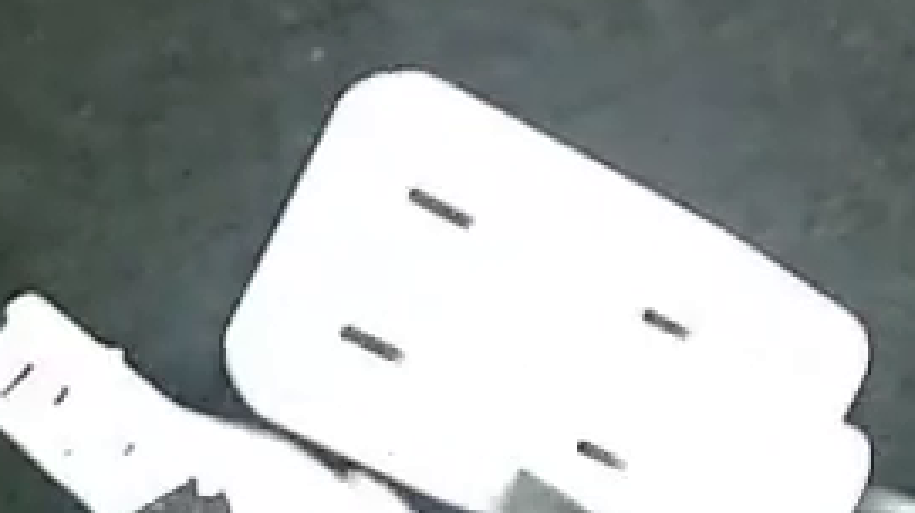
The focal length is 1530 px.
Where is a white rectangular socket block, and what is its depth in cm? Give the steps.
Pixel: (474, 312)
Edges: (286, 216), (857, 501)
Apparent size = sqrt((857 - 286)^2 + (501 - 216)^2) = 638 px
Physical size: about 5.4 cm
Depth = focal length * physical size / apparent size = 1530 * 5.4 / 638 = 12.9 cm
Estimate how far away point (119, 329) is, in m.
0.134
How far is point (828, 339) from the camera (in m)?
0.127
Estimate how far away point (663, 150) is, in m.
0.141
